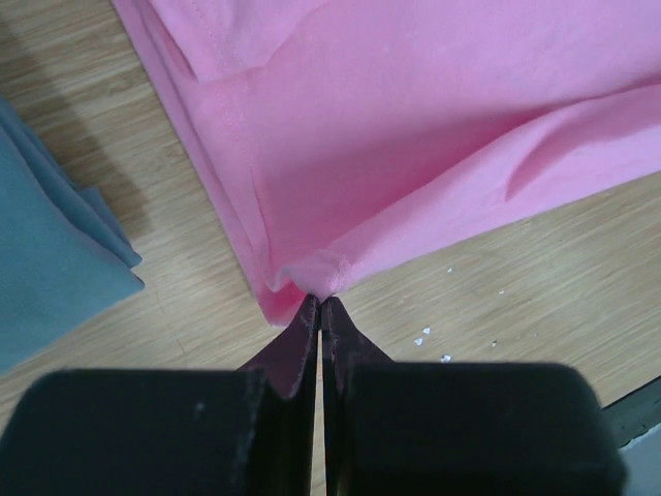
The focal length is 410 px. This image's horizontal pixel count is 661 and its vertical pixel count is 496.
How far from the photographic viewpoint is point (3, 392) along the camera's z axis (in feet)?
0.687

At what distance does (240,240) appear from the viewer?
0.212 metres

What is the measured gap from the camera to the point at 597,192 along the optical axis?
0.291m

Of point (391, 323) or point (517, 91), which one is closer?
point (517, 91)

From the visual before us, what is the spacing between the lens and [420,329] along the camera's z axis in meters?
0.295

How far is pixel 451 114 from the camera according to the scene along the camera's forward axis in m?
0.219

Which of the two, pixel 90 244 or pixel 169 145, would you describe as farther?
pixel 169 145

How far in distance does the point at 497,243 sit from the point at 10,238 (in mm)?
266

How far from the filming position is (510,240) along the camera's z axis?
0.284 meters

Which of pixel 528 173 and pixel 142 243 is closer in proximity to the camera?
pixel 142 243

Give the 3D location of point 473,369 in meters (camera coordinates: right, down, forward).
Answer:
(0.012, 0.010, 0.034)

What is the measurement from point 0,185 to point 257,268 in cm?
11.9

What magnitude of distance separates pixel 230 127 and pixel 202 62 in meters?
0.030

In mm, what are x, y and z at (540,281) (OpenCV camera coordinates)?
(165, 25, 317)

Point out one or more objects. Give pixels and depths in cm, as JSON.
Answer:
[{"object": "pink shirt", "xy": [413, 134], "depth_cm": 21.7}, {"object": "folded grey-blue shirt", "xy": [46, 269], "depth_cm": 14.0}]

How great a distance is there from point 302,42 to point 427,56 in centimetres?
6.4

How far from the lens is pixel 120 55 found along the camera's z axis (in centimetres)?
15.9

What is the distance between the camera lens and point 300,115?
0.194m
